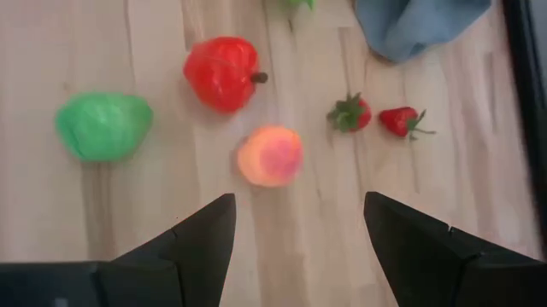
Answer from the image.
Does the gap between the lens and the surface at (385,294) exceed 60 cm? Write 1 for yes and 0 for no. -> 0
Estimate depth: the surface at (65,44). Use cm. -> 22.1
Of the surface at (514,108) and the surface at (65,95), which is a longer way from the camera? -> surface at (514,108)
